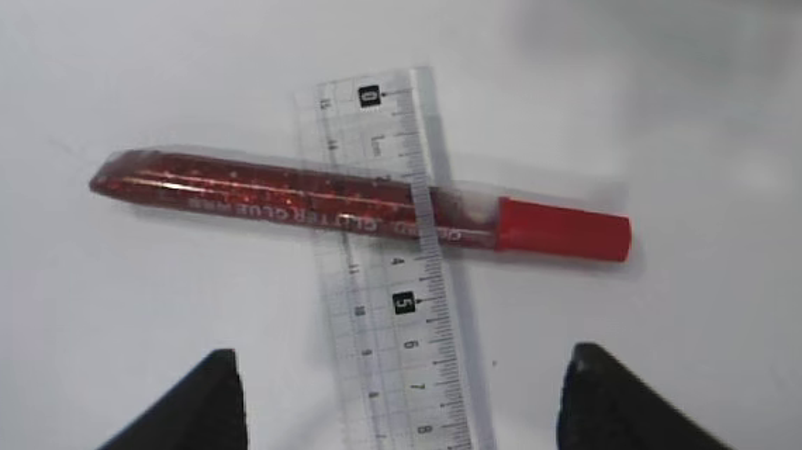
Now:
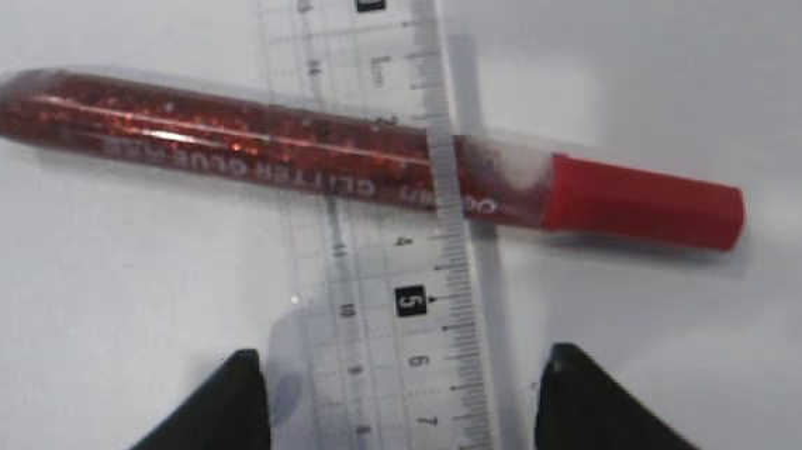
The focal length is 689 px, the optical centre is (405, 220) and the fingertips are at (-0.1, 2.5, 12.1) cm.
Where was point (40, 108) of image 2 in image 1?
[142, 178]
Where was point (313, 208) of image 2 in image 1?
[334, 241]
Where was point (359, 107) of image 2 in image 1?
[364, 170]
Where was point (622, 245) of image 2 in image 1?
[553, 261]
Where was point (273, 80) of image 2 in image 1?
[305, 154]
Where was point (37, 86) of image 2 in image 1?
[140, 162]
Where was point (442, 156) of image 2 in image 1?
[422, 202]
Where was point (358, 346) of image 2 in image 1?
[368, 336]
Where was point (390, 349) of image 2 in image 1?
[391, 337]
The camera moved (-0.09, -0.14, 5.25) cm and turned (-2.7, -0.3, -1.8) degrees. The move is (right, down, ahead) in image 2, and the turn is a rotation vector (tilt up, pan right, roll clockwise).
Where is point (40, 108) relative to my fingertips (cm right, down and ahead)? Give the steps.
Match in image 1: (142, 178)
Lens distortion: small
Corrected for the turn = (142, 178) rotated by (2.7, 0.3, 1.8) degrees = (147, 137)
Disparity in x = 147 - 40 = 107 px
Pixels from centre = 147 - 405 = -258 px
Depth = (focal length * move right - pixels from centre * move ahead) / disparity = (689 * (-0.09) - (-258) * 5.25) / 107 = (-62.01 - (-1354.5)) / 107 = 1292.49 / 107 = 12.1 cm
Right of the camera = (x - centre x) * depth / focal length = (40 - 405) * 12.1 / 689 = -6.4 cm
Down from the camera = (y - centre y) * depth / focal length = (108 - 220) * 12.1 / 689 = -2.0 cm
From the fingertips = (right, down, depth) - fingertips = (-6.4, -2.0, 12.1) - (-0.1, 2.5, 12.1) = (-6.3, -4.5, 0.0) cm
Would closing now pinch that exact spot? no
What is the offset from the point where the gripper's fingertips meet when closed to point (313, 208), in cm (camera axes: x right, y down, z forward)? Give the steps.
Match in image 1: (334, 241)
Lens distortion: small
Corrected for the turn = (334, 241) rotated by (2.7, 0.3, 1.8) degrees = (338, 206)
Disparity in x = 338 - 313 = 25 px
Pixels from centre = 338 - 405 = -67 px
Depth = (focal length * move right - pixels from centre * move ahead) / disparity = (689 * (-0.09) - (-67) * 5.25) / 25 = (-62.01 - (-351.75)) / 25 = 289.74 / 25 = 11.6 cm
Right of the camera = (x - centre x) * depth / focal length = (313 - 405) * 11.6 / 689 = -1.5 cm
Down from the camera = (y - centre y) * depth / focal length = (208 - 220) * 11.6 / 689 = -0.2 cm
From the fingertips = (right, down, depth) - fingertips = (-1.5, -0.2, 11.6) - (-0.1, 2.5, 12.1) = (-1.4, -2.7, -0.5) cm
Would closing now pinch that exact spot? no
